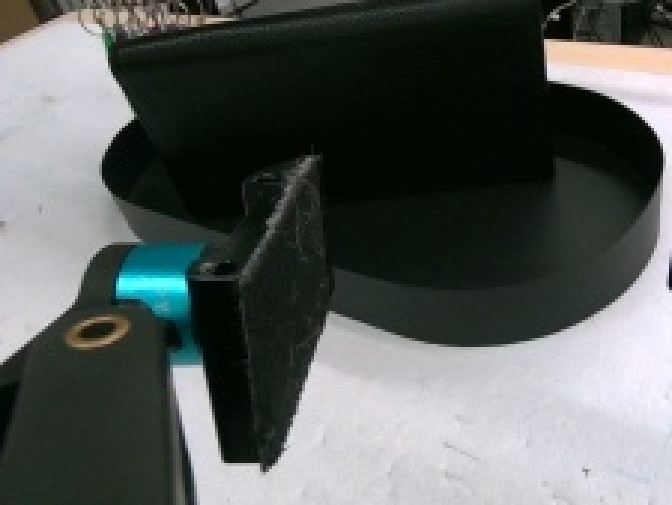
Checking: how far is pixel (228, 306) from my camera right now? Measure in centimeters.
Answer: 8.0
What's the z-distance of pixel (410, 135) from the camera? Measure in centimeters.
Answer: 29.4
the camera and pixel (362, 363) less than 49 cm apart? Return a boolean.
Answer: true
